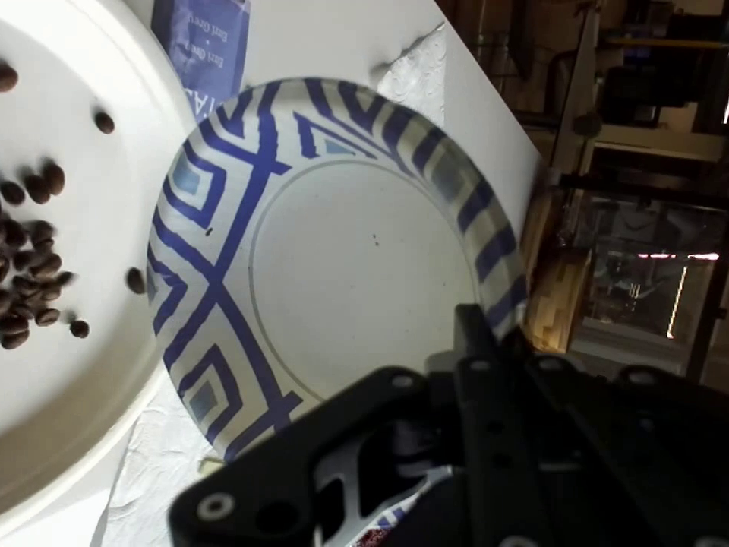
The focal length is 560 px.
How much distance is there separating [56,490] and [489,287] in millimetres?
214

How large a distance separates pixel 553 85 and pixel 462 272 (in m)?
3.502

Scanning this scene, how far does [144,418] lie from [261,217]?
162 mm

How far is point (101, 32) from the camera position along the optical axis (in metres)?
0.212

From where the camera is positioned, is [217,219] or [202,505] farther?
[217,219]

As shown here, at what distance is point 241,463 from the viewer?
9.6cm

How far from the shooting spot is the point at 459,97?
2.215 feet

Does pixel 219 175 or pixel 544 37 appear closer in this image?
pixel 219 175

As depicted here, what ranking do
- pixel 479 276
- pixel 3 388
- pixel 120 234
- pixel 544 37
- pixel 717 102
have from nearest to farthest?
pixel 479 276, pixel 3 388, pixel 120 234, pixel 544 37, pixel 717 102

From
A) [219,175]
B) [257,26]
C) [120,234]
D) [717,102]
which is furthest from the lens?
[717,102]

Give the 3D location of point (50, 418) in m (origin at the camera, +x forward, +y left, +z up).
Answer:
(0.248, 0.137, -0.064)

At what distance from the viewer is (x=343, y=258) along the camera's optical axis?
192mm

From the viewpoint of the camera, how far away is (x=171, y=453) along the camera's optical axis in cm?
32.1

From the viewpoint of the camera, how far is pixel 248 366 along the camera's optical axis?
0.204 metres

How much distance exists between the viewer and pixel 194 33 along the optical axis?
273 mm

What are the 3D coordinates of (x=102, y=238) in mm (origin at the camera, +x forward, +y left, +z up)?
(253, 116, 16)

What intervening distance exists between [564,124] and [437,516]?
2444 millimetres

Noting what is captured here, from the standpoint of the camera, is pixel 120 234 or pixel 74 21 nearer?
pixel 74 21

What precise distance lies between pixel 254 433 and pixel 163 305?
2.25 inches

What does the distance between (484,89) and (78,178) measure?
64.0 centimetres

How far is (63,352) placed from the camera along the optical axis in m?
0.247

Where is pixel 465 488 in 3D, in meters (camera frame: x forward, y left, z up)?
(0.086, -0.016, -0.034)

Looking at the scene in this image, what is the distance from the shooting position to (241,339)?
0.672 ft
